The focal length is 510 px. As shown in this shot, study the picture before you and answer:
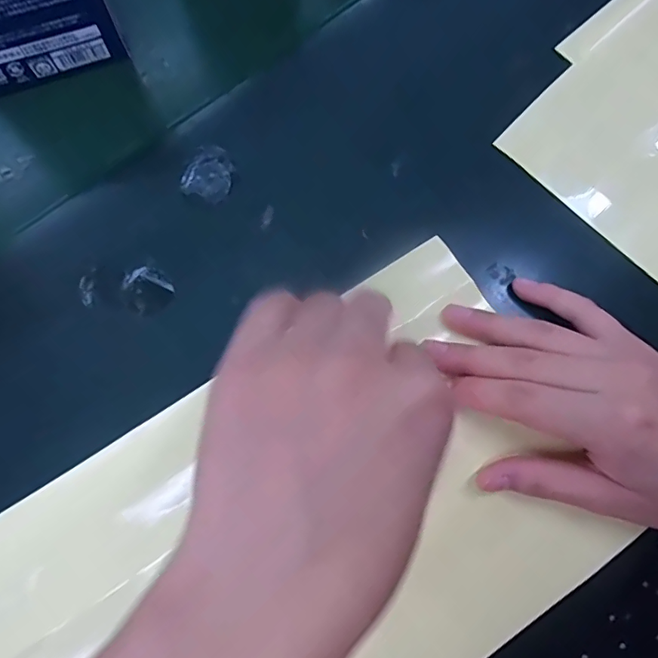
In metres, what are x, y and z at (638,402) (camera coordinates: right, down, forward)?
(0.118, 0.028, 0.193)

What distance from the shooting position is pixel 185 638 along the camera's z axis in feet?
0.37

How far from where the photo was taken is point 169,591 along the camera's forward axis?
121 millimetres

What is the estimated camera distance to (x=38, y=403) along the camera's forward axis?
349mm

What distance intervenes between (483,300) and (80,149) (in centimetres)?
27.0

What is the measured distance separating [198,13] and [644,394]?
0.34 m

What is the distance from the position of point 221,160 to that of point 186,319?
8.7 cm

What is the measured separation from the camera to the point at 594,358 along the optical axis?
215mm

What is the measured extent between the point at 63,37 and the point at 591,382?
0.991 feet

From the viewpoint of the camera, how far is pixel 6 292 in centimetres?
33.9

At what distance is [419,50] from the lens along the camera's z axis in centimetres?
35.4

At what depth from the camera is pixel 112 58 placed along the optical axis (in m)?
0.28

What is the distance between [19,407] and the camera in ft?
1.14

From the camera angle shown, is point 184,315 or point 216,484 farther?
point 184,315

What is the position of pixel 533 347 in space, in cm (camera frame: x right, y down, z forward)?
(9.1, 0.8, 22.5)

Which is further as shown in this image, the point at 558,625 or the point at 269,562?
the point at 558,625

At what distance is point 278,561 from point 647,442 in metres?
0.15

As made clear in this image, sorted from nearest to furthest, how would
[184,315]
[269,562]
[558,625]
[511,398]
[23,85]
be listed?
1. [269,562]
2. [511,398]
3. [184,315]
4. [23,85]
5. [558,625]

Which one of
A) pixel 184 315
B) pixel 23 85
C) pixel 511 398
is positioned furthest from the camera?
pixel 23 85

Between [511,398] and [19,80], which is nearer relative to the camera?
[511,398]

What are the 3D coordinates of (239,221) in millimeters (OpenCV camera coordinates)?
(-45, -55, 257)

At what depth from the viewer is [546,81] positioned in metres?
0.29

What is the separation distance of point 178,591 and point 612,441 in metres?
0.16
